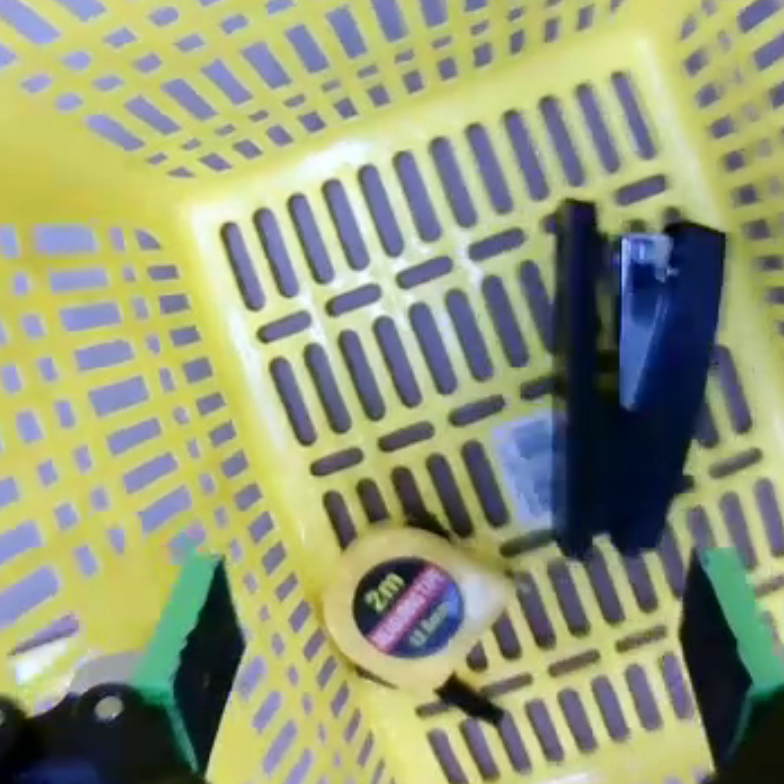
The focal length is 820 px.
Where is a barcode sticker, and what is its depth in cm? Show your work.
Pixel: (526, 440)
Opposite edges: (523, 417), (523, 526)
Size in pixels = 526 − 417 = 109 px
True size ≈ 4.1 cm
Depth = focal length × true size / size in pixels = 820 × 4.1 / 109 = 30.8 cm
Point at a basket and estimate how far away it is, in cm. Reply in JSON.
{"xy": [161, 143], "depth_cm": 23.6}
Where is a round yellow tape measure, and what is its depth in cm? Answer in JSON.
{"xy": [411, 600], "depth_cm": 27.5}
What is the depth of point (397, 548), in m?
0.276
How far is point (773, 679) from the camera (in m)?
0.093
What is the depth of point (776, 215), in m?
0.244
